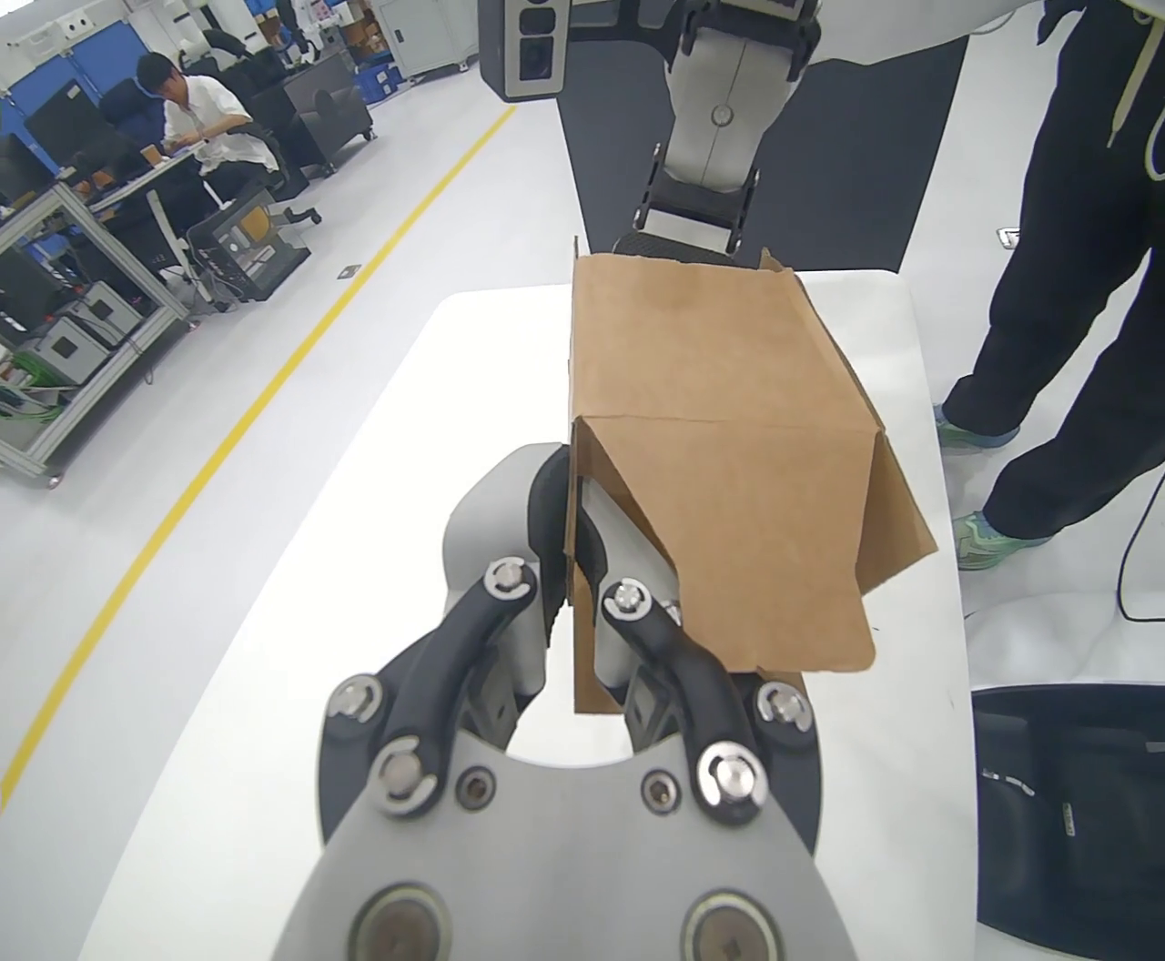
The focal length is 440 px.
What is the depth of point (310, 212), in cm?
288.6
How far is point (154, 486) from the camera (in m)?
1.71
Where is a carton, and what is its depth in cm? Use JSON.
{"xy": [719, 440], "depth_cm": 11.3}
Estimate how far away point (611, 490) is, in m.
0.11
